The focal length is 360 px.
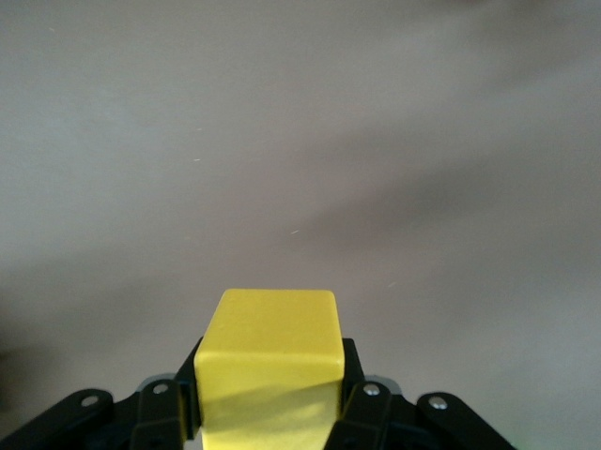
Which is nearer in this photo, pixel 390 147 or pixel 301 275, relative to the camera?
pixel 390 147

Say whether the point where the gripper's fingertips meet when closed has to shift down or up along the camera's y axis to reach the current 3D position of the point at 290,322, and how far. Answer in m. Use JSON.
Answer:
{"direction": "up", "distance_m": 0.020}

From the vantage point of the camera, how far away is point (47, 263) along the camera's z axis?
437mm

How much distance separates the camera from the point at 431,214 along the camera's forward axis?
0.465 metres

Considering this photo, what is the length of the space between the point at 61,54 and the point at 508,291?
0.621 meters

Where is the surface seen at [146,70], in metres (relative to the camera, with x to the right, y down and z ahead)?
(-0.169, -0.168, 0.388)

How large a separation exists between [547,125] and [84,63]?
0.541 m

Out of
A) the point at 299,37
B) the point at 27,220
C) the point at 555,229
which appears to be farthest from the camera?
the point at 555,229

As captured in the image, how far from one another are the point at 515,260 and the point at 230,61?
0.446 metres

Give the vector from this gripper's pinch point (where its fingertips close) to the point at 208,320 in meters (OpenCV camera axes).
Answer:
(-0.113, 0.064, 0.315)

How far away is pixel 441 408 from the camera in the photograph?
0.340ft

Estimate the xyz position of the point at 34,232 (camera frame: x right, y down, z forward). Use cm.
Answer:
(-31.7, 0.7, 42.5)

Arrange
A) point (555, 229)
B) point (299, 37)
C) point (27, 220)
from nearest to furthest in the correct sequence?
point (299, 37), point (27, 220), point (555, 229)

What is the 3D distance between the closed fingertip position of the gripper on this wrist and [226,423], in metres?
0.036

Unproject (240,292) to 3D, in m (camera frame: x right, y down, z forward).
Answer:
(-0.030, 0.032, 0.175)

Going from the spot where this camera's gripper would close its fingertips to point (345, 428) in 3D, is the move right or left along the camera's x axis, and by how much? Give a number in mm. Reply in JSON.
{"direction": "right", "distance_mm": 21}

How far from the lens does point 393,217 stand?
0.462 meters

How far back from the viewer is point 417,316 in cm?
50.7

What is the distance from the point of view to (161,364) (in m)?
0.490

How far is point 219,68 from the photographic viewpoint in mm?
394

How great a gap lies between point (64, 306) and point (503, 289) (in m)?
0.586

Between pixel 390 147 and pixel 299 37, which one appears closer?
pixel 299 37

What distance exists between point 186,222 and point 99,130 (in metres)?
0.139

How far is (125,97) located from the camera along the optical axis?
394mm

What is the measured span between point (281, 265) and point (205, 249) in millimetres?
97

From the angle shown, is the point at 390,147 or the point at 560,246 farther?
the point at 560,246

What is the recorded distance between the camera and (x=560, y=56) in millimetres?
424
